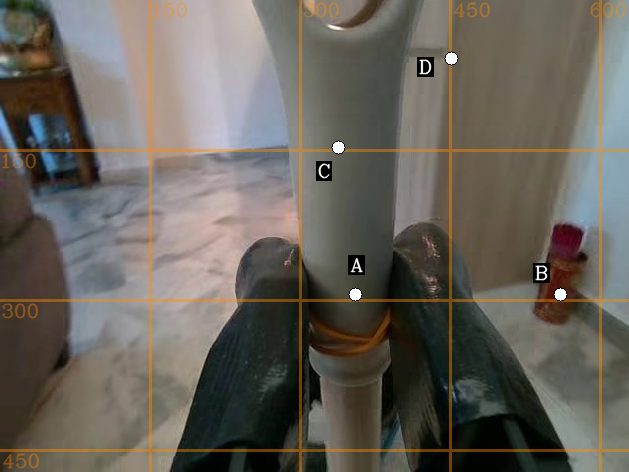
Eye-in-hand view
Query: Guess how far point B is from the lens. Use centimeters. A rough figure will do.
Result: Around 118 centimeters.
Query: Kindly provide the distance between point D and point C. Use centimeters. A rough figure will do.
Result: Around 109 centimeters.
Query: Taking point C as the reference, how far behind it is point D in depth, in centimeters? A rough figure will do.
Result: Around 94 centimeters.
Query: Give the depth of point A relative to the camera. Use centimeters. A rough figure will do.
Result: Around 8 centimeters.
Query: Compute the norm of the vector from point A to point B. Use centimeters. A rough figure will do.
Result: Around 132 centimeters.
